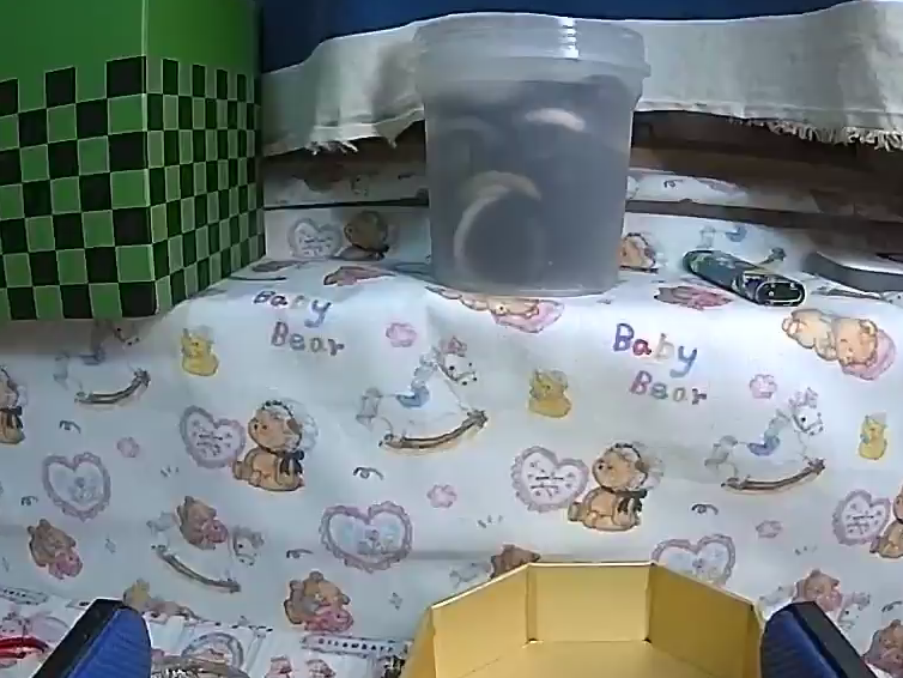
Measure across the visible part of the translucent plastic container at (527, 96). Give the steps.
Physical size ≈ 7.6 cm
Edge pixels: (426, 155), (628, 155)
Size in the image = 628 − 426 = 202 px
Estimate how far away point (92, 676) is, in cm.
8.5
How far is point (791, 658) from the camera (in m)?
0.094
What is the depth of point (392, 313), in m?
0.259
